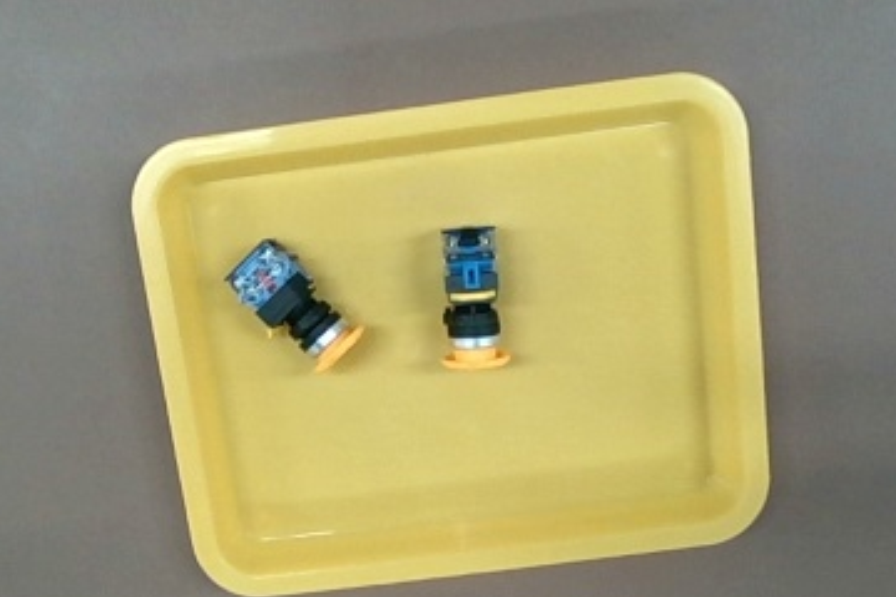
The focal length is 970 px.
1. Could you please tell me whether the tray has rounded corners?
Yes, it does.
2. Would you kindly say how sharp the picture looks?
Slightly soft and blurry.
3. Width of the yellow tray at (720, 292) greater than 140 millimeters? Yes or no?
yes
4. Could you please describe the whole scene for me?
A yellow rectangular tray sits at a slight tilt on a plain grey-brown surface. Inside it are two similar components with blue and black bodies, silver collars and orange caps. One lies at an angle on the left, while the other is roughly upright in the picture near the middle.
